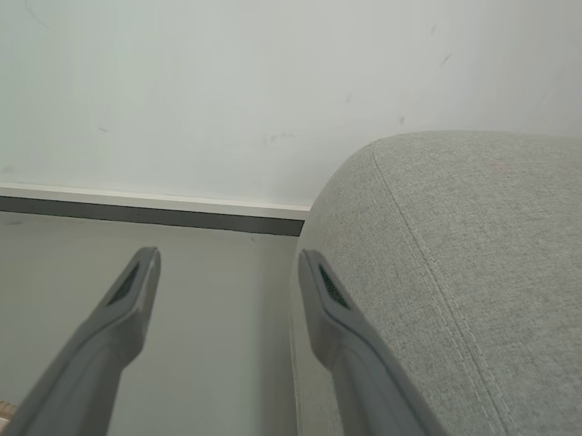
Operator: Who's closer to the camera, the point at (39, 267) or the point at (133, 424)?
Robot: the point at (133, 424)
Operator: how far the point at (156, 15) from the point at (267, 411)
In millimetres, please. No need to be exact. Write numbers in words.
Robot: five hundred thirty-five millimetres
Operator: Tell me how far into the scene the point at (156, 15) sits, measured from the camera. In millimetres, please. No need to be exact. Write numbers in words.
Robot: four hundred fifty-six millimetres
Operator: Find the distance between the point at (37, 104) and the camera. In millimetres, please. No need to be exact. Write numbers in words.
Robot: five hundred seven millimetres
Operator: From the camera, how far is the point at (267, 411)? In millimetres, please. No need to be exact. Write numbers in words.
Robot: four hundred thirty-two millimetres
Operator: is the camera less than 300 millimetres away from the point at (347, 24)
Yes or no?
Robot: no
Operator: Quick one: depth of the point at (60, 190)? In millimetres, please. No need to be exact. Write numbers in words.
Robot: five hundred ninety-six millimetres
